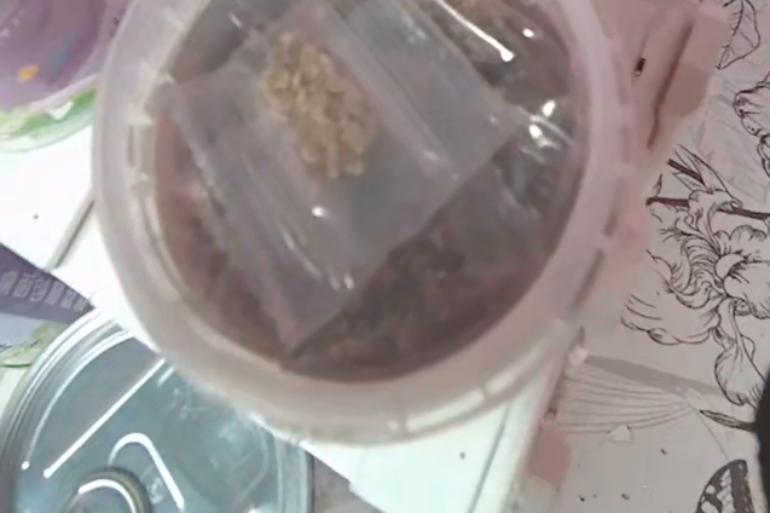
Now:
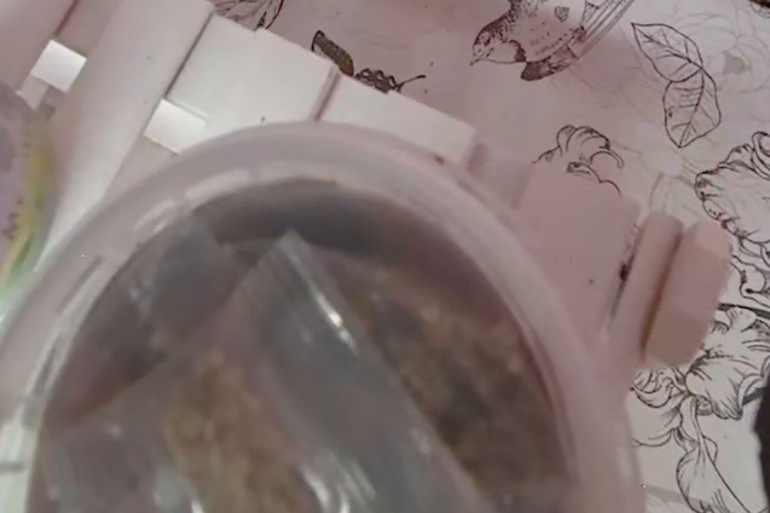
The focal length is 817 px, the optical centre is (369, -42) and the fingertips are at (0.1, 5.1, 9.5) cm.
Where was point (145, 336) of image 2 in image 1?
[245, 20]
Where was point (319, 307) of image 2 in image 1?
out of view
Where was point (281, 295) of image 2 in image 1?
out of view
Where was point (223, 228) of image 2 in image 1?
out of view
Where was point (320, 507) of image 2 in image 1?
[384, 123]
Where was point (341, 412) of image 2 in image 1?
[401, 62]
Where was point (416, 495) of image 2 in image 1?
[460, 111]
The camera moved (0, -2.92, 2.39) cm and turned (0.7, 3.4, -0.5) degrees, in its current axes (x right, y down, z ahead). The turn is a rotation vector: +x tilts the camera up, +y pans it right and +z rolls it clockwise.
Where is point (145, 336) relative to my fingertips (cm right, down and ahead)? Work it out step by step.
Same point in image 1: (245, 20)
Lens distortion: small
Corrected for the turn = (245, 20) rotated by (-0.7, -3.4, 0.5) degrees = (194, 29)
Disparity in y = 29 − 336 = -307 px
Pixels from centre = 29 − (-42) = 71 px
Depth = (focal length × move down − pixels from centre × move ahead) ÷ disparity = (817 × (-2.92) − 71 × 2.39) ÷ (-307) = (-2385.64 − 169.69) ÷ (-307) = -2555.33 ÷ (-307) = 8.3 cm
Right of the camera ≈ -2.3 cm
Down from the camera ≈ 3.6 cm
Offset = (right, down, depth) − fingertips = (-2.3, 3.6, 8.3) − (0.1, 5.1, 9.5) = (-2.4, -1.5, -1.2) cm
Would closing now pinch that exact spot? no
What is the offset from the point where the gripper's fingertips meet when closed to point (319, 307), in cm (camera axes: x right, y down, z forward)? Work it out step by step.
Same point in image 1: out of view, so can't triangulate
Depth ≈ 8.7 cm
Right of the camera ≈ -0.5 cm
Down from the camera ≈ 3.5 cm
Offset = (right, down, depth) − fingertips = (-0.5, 3.5, 8.7) − (0.1, 5.1, 9.5) = (-0.6, -1.6, -0.8) cm
Would closing now pinch that exact spot? no
